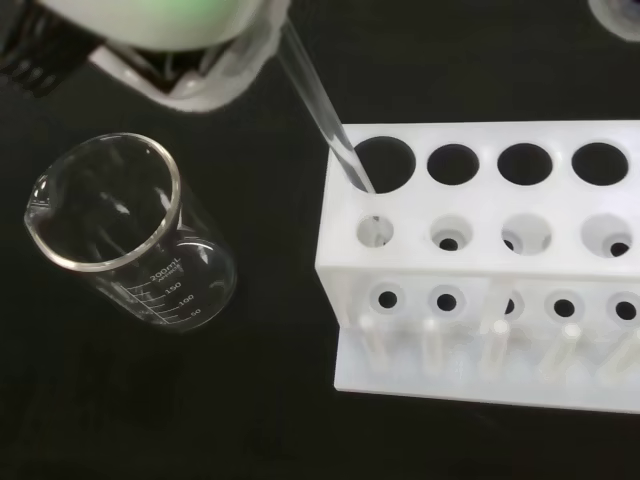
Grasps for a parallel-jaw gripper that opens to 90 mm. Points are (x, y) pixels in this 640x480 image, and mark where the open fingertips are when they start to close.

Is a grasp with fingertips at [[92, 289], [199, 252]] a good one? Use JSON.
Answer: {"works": false, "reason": "finger_hits_object"}

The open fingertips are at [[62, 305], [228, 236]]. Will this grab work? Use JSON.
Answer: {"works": true}

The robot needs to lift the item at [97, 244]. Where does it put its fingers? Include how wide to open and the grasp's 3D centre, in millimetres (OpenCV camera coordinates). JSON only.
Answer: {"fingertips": [[53, 291], [201, 165]], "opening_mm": 90, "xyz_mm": [-92, -7, 293]}

